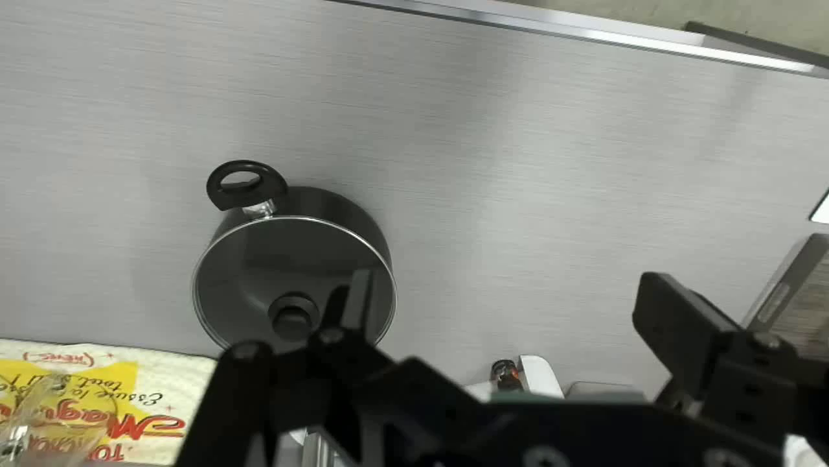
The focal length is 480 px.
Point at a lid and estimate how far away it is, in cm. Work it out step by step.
Location: (272, 270)
Edges: (193, 293), (390, 272)
Span in the image = √((390 - 193)² + (293 - 272)²) = 198 px
Actual span ≈ 23.9 cm
Depth = focal length · actual span / span in the image = 480 · 23.9 / 198 = 57.9 cm
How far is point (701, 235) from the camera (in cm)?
71.3
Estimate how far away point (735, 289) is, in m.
0.775
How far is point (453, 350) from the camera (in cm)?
80.4
